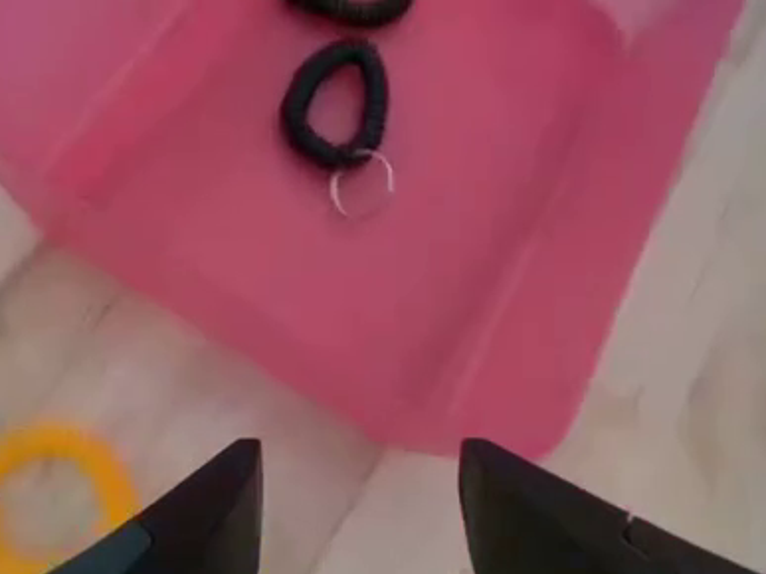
**from the fingertips, is the orange keychain near <46, 501> under 70 millimetres away
True or false?**
False.

